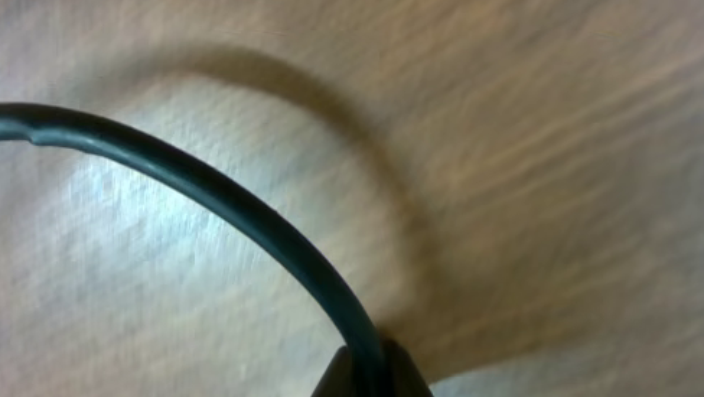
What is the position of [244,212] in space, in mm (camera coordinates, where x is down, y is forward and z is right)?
(2, 80, -18)

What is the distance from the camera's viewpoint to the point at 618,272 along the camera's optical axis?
0.082 m

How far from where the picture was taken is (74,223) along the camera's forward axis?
0.353 ft

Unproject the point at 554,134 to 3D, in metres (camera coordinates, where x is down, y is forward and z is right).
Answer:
(-0.011, 0.078, 0.035)

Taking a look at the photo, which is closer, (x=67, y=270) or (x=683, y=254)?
(x=683, y=254)

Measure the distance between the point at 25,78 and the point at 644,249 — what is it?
0.415 feet

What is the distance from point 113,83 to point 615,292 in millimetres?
105

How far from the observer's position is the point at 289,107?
0.088 m

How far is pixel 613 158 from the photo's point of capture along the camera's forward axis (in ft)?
0.253

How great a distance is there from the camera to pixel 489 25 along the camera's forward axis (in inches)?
3.01

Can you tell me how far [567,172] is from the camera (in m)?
0.079

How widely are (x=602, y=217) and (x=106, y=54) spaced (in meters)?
0.099

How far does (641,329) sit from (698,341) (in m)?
0.010

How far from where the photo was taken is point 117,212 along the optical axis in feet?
0.342

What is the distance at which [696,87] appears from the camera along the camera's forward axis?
7.1 centimetres

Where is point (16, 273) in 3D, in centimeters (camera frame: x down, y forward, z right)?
(1.8, 11.6, -8.1)

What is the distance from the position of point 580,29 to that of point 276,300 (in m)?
0.077

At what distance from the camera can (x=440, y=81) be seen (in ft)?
0.265

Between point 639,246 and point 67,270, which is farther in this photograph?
point 67,270

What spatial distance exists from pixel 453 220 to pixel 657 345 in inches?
1.74

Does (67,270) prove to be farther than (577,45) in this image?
Yes
